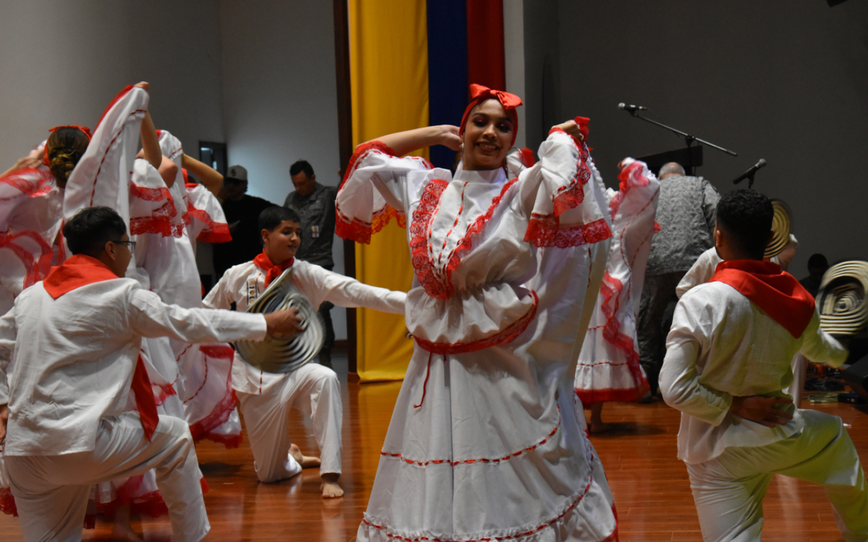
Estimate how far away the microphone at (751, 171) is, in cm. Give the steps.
Edges: (734, 184), (765, 159)
Real span across the line of sight ≈ 24.9 cm
Span in pixels = √((765 − 734)² + (184 − 159)²) = 40 px
Focal length ≈ 810 px
Distance = focal length × real span / span in pixels = 810 × 24.9 / 40 = 504.2 cm
